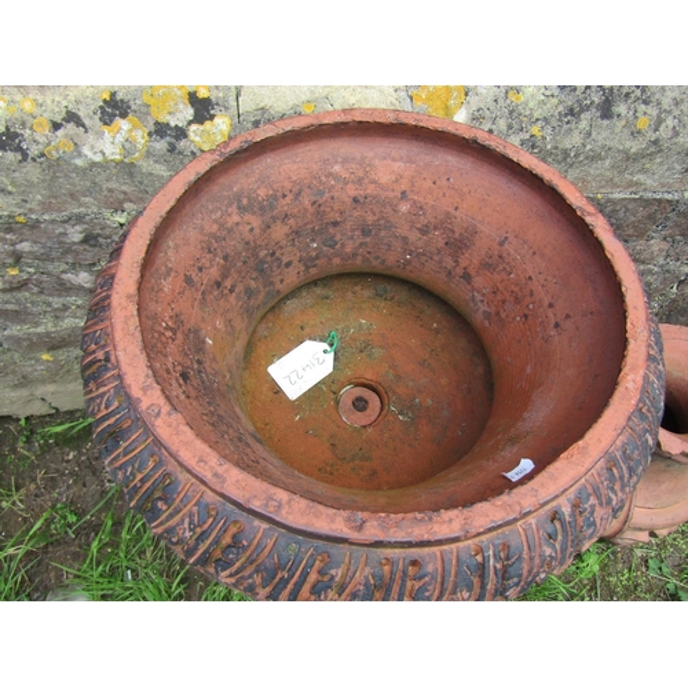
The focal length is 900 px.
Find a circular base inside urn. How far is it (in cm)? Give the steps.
Location: (383, 370)
Opposite edges: (245, 368), (490, 398)
Span in the image = √((490 - 245)² + (398 - 368)²) = 247 px
Actual span ≈ 24.3 cm
Distance = focal length × actual span / span in the image = 900 × 24.3 / 247 = 88.5 cm
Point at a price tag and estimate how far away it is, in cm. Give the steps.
Location: (303, 368)
Opposite edges: (278, 384), (333, 351)
Span in the image = √((333 - 278)² + (384 - 351)²) = 64 px
Actual span ≈ 6.3 cm
Distance = focal length × actual span / span in the image = 900 × 6.3 / 64 = 88.6 cm
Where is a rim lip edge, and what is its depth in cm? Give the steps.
Location: (318, 511)
Opposite edges: (112, 325), (640, 395)
Span in the image = √((640 - 112)² + (395 - 325)²) = 533 px
Actual span ≈ 41.0 cm
Distance = focal length × actual span / span in the image = 900 × 41.0 / 533 = 69.2 cm
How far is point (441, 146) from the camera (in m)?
0.834
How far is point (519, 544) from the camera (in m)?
0.682
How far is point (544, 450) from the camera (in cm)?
73.0
